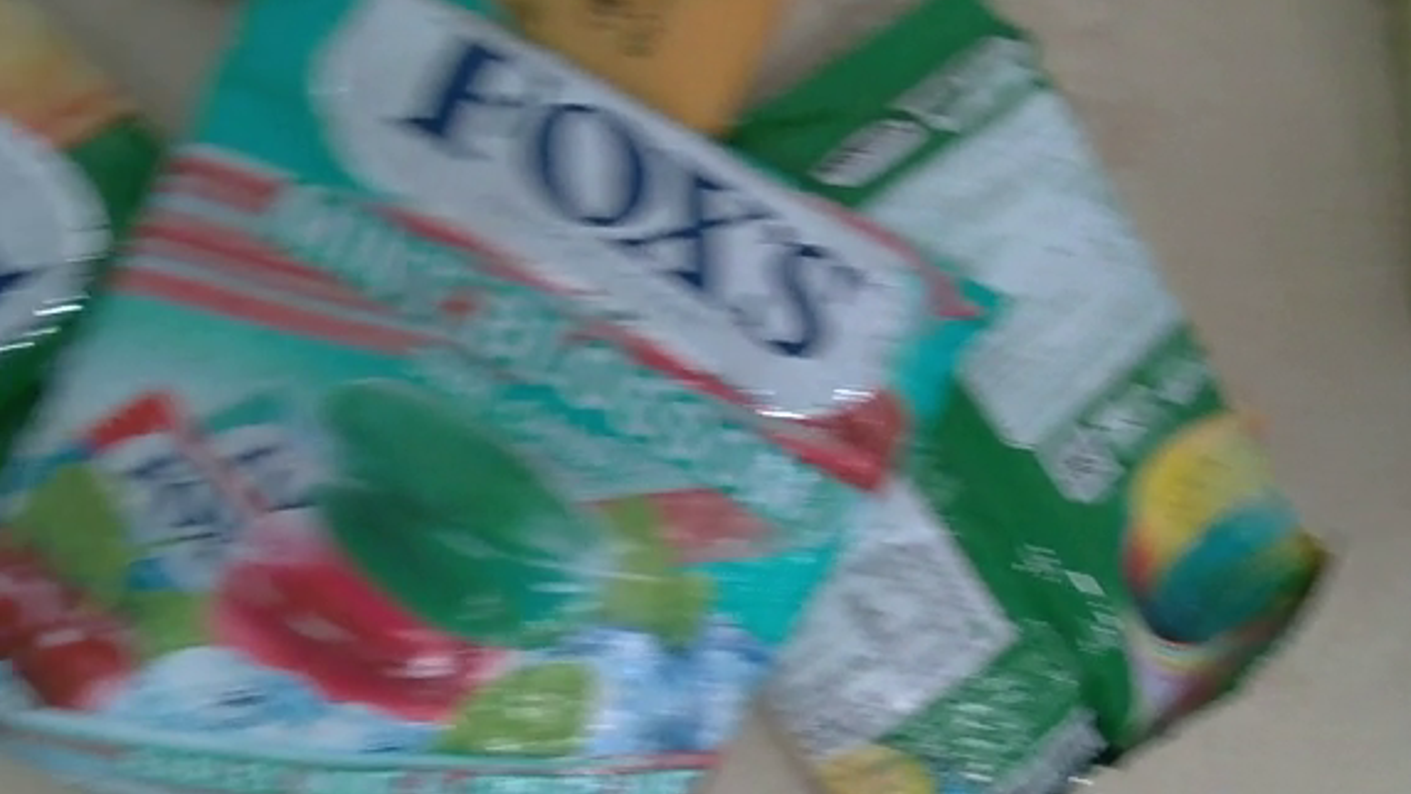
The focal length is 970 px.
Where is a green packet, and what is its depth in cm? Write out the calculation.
Pixel: (1143, 523)
Endpoints: (859, 51), (1222, 692)
Apparent size = sqrt((1222 - 859)**2 + (692 - 51)**2) = 737 px
Real size ~ 16.0 cm
Depth = focal length * real size / apparent size = 970 * 16.0 / 737 = 21.1 cm
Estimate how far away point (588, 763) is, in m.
0.161
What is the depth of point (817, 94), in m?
0.199
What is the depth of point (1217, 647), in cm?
21.1
